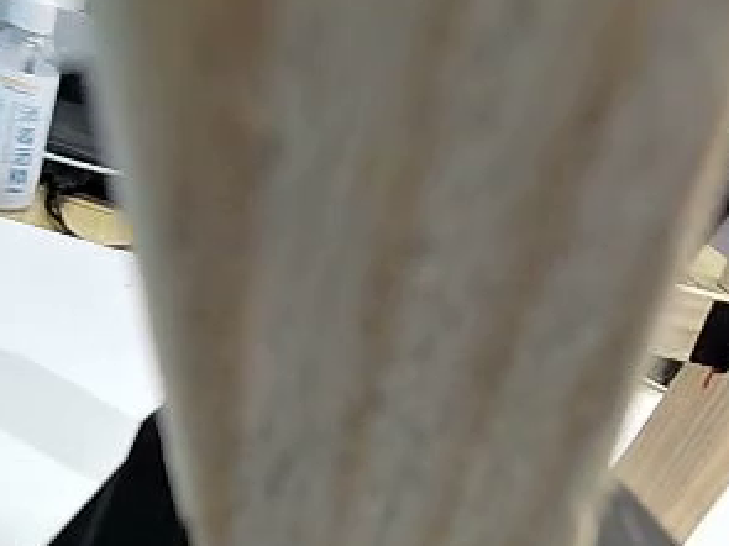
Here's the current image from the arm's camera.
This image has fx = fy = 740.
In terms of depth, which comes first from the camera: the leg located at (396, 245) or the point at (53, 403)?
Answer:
The leg located at (396, 245) sits closer.
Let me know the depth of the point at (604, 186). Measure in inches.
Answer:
It's 1.6 in away.
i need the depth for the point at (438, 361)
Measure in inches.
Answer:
Its depth is about 1.8 in.
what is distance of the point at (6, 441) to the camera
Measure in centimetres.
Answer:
Estimated at 27.9 cm.
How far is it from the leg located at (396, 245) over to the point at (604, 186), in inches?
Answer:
roughly 0.5 in
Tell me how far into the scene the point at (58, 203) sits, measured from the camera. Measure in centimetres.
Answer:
47.8 cm from the camera.
